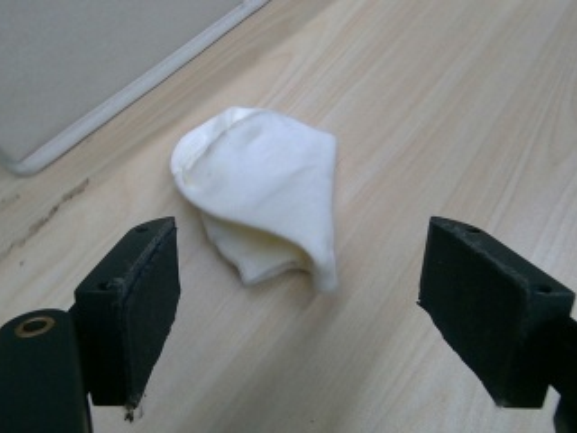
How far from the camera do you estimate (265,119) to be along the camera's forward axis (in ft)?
0.671

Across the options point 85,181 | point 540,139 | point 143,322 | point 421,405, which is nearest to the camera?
point 143,322

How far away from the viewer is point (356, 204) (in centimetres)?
20.4

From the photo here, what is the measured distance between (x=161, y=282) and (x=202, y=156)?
0.113 meters

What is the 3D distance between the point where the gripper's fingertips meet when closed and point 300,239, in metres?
0.041

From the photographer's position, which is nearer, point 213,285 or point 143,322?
point 143,322

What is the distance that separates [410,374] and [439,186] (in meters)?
0.098

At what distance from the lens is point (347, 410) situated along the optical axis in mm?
158

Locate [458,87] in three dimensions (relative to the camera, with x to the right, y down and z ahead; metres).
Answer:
(0.105, -0.080, 0.248)

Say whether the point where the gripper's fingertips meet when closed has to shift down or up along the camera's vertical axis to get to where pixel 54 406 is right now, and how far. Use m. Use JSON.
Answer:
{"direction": "down", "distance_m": 0.017}

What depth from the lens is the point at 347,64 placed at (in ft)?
0.837

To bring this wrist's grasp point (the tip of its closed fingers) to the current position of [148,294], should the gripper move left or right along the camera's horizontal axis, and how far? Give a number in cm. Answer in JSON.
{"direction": "left", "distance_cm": 3.1}

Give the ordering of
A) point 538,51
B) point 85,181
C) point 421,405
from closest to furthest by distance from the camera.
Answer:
point 421,405 < point 85,181 < point 538,51

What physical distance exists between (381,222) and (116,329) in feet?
0.507

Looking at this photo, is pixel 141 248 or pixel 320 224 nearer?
pixel 141 248

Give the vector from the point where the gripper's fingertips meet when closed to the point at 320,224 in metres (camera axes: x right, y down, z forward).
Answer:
(0.010, -0.004, 0.049)

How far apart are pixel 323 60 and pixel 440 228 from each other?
0.632ft

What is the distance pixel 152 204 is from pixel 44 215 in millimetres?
56

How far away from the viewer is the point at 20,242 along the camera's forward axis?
0.613ft

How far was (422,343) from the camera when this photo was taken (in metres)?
0.172

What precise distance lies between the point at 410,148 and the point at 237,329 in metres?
0.136

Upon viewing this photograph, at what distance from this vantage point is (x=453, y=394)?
0.163 metres

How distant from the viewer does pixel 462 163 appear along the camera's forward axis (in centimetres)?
22.0

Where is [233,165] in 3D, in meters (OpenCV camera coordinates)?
(-0.026, -0.024, 0.183)

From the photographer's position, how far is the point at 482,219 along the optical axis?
7.98 inches

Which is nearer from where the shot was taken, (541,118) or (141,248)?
(141,248)

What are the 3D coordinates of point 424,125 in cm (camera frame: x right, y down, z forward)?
(7.9, -5.3, 23.2)
